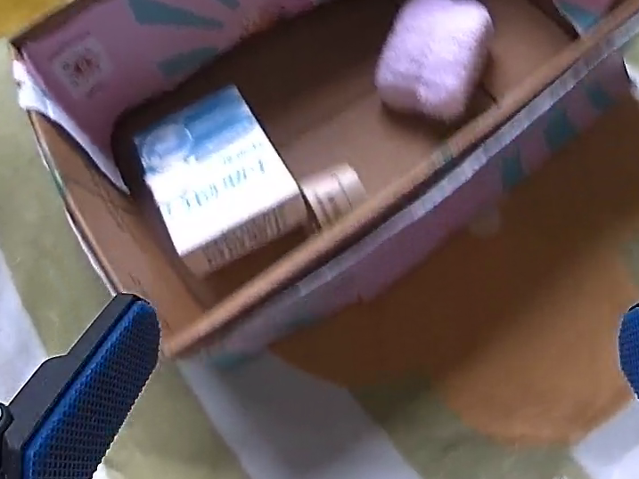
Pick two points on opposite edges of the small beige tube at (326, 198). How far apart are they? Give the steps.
Real span ~ 3.3 cm
Edge pixels: (307, 206), (362, 184)
Span in the image = sqrt((362 - 307)**2 + (206 - 184)**2) = 59 px
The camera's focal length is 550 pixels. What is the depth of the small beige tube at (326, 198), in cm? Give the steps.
Depth = focal length * real span / span in the image = 550 * 3.3 / 59 = 30.8 cm
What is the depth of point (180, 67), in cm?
32.9
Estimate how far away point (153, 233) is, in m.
0.293
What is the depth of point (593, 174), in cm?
33.5
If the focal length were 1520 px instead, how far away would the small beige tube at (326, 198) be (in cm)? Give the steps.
Depth = focal length * real span / span in the image = 1520 * 3.3 / 59 = 85.0 cm
